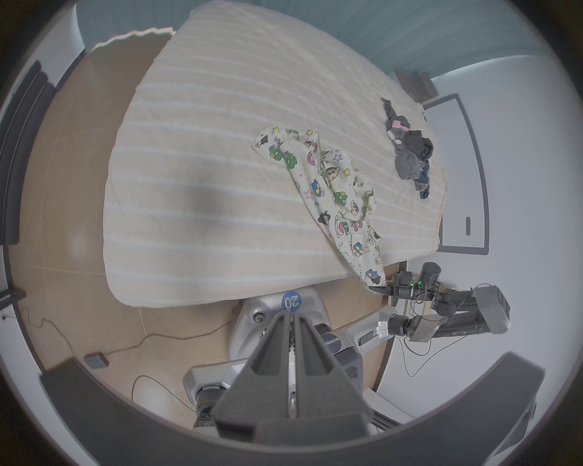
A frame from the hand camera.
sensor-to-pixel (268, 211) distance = 42 cm.
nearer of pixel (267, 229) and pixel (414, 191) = Pixel (267, 229).
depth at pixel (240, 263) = 39 cm.
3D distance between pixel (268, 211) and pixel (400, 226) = 71 cm.
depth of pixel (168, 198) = 31 cm.
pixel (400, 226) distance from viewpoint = 72 cm.
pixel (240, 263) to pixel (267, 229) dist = 11 cm.
